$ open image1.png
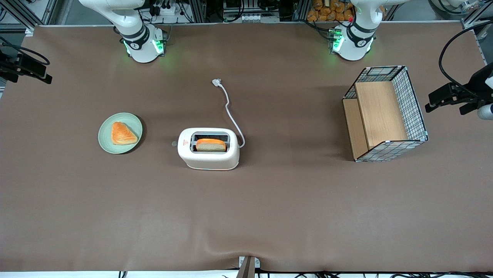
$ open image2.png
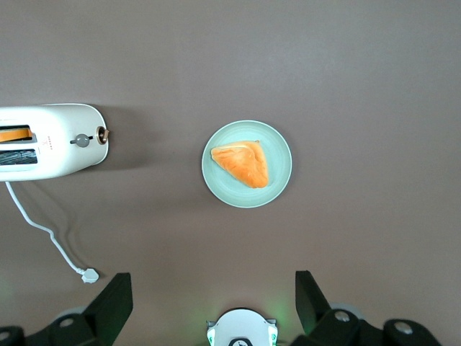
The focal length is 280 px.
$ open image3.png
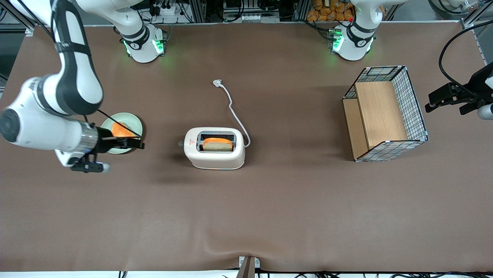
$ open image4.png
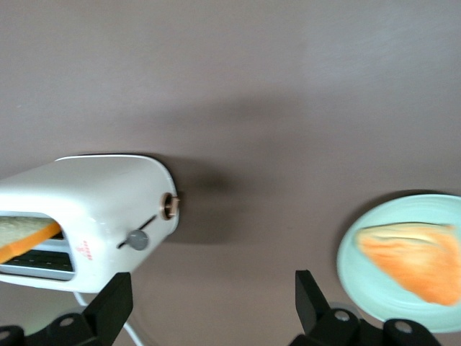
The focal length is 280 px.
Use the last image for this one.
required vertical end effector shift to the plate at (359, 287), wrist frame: 0.14 m down
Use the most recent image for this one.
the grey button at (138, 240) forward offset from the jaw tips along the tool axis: 0.14 m
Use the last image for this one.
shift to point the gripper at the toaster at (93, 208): 0.13 m left and 0.00 m up
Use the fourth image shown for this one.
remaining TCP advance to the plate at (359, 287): 0.22 m
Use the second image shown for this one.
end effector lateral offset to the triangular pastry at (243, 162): 0.03 m right
